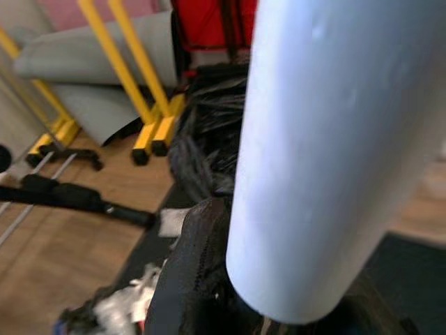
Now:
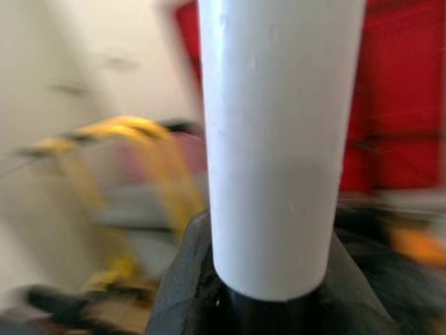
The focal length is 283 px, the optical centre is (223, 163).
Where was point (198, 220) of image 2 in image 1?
on the gripper
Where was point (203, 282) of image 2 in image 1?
on the gripper
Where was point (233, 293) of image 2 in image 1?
moved
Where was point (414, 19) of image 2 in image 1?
out of view
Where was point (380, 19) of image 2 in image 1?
out of view
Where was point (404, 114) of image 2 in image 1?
out of view
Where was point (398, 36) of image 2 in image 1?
out of view
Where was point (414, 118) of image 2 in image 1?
out of view
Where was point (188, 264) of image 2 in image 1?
on the gripper
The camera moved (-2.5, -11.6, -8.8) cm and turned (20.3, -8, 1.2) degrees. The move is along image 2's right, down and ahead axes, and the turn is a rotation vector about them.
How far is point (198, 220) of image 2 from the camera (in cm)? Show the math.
Match in image 1: it moves with the camera, so can't triangulate
Depth by eye ≈ 7.6 cm
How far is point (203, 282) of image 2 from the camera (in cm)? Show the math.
Match in image 1: it moves with the camera, so can't triangulate
Depth by eye ≈ 6.2 cm
